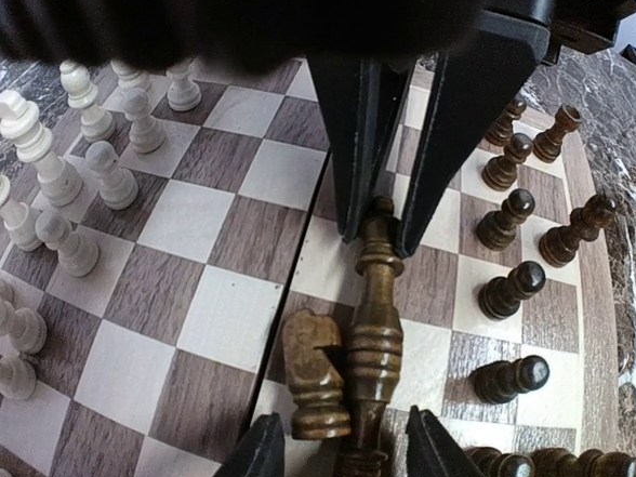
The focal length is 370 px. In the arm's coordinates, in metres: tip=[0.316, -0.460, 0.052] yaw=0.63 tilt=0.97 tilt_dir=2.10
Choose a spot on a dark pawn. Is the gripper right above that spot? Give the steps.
Dark pawn: pixel (495, 230)
Where the gripper would land: (345, 429)
Gap right in the picture ≈ 0.061 m
Gap up in the picture ≈ 0.068 m
Picture right, in the arm's axes = (cos(yaw), sin(yaw)) = (cos(0.63), sin(0.63)) = (0.808, 0.589)
Picture up, in the arm's axes = (-sin(yaw), cos(yaw)) = (-0.589, 0.808)
Move = gap right · picture right + gap up · picture up = 0.061 · (0.808, 0.589) + 0.068 · (-0.589, 0.808) = (0.009, 0.091) m
Target = tip + move = (0.316, -0.460) + (0.009, 0.091) = (0.325, -0.369) m
Distance to move = √(0.009² + 0.091²) = 0.091 m
Lined up (within 0.02 m)? 0.091 ≥ 0.02, so no
